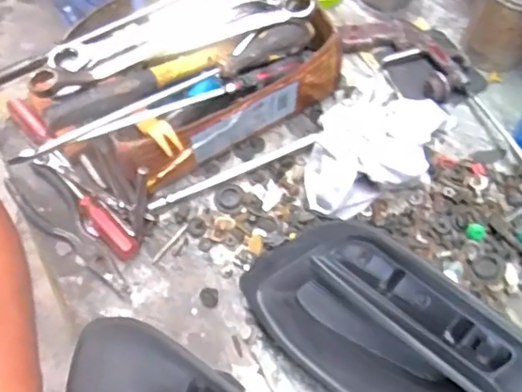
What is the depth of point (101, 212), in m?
0.589
